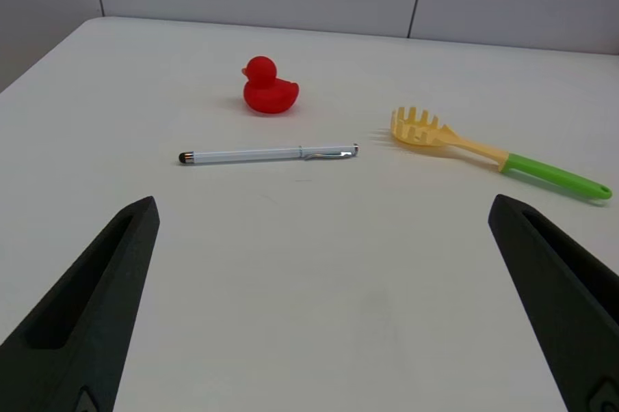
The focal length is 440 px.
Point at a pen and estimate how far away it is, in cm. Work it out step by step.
Location: (269, 154)
Edges: (178, 159), (357, 151)
Apparent span = √((357 - 178)² + (159 - 151)²) = 179 px
True span ≈ 14.0 cm
Distance = focal length · true span / apparent span = 440 · 14.0 / 179 = 34.4 cm
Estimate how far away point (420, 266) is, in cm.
26.8
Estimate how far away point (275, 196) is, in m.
0.309
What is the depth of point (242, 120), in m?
0.389
